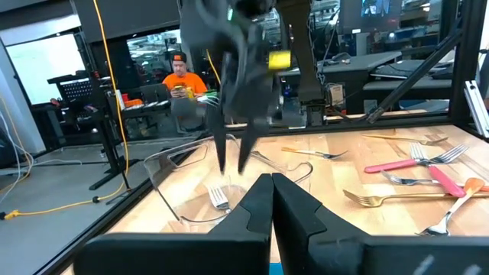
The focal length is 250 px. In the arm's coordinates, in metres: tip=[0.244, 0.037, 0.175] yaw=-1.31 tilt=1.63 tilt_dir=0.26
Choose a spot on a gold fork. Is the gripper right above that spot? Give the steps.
Gold fork: at (369, 201)
Going straight down, the gripper lands: below the picture
Error right in the picture ≈ 0.161 m
Error up in the picture ≈ 0.246 m
Picture right, in the arm's axes = (cos(yaw), sin(yaw)) = (cos(-1.31), sin(-1.31)) = (0.258, -0.966)
Picture up, in the arm's axes = (-sin(yaw), cos(yaw)) = (0.966, 0.258)
Move = error right × picture right + error up × picture up = 0.161 × (0.258, -0.966) + 0.246 × (0.966, 0.258) = (0.279, -0.092) m
Goal = tip + move = (0.244, 0.037) + (0.279, -0.092) = (0.523, -0.055) m
Length of the move = √(0.279² + (-0.092)²) = 0.294 m
Lined up (within 0.02 m)? 0.294 ≥ 0.02, so no
